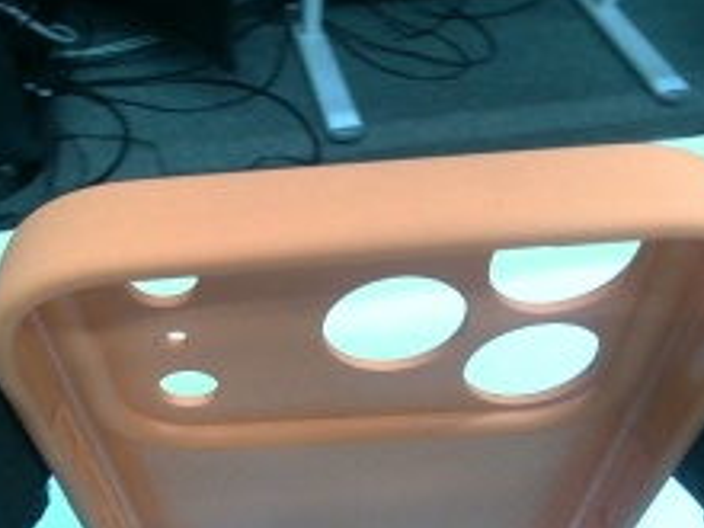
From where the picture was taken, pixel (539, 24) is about 174 cm away.
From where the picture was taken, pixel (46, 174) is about 131 cm away.
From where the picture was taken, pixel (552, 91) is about 157 cm away.
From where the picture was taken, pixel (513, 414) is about 8 cm away.
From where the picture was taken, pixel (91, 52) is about 154 cm away.
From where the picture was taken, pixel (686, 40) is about 172 cm away.
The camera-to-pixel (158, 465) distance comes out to 8 cm.
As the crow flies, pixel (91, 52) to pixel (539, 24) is 108 cm.
